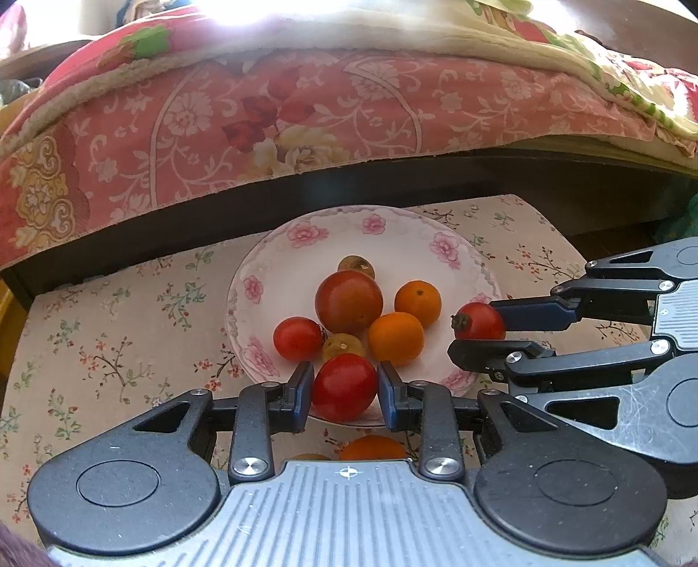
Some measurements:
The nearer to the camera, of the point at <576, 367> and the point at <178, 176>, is the point at <576, 367>.
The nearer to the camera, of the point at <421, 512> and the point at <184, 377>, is the point at <421, 512>.
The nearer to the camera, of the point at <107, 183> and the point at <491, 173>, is the point at <107, 183>.
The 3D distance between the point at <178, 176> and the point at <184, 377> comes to 0.167 metres.
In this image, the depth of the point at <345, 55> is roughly 0.227 metres.
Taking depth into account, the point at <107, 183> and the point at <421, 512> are 0.318 metres apart.
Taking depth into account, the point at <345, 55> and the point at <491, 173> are 0.203 metres apart.
